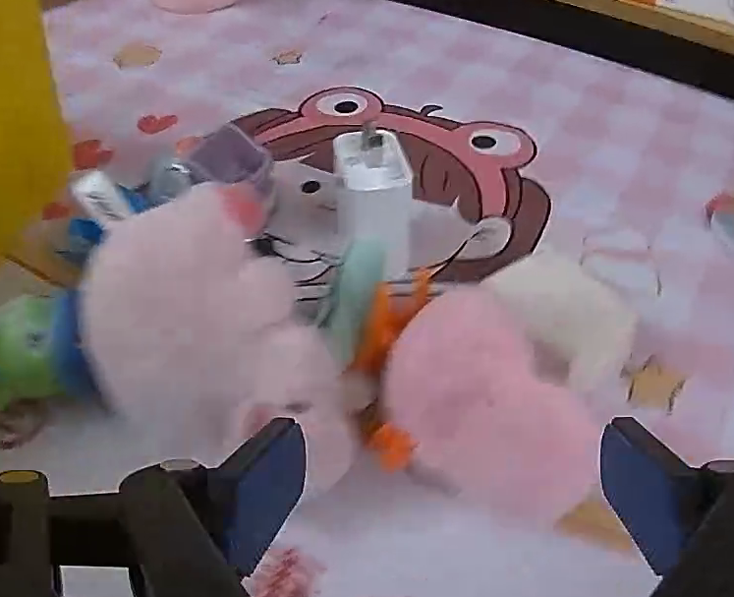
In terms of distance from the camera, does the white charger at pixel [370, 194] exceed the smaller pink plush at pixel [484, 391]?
Yes.

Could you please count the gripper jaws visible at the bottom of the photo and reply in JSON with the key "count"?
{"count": 2}

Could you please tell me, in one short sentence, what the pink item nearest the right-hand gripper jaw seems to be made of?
It seems to be made of soft, plush fabric.

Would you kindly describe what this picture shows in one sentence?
A two-jawed gripper reaches towards a cluster of pink plush items, a white charger and other colourful objects on a pink checked surface printed with a cartoon face.

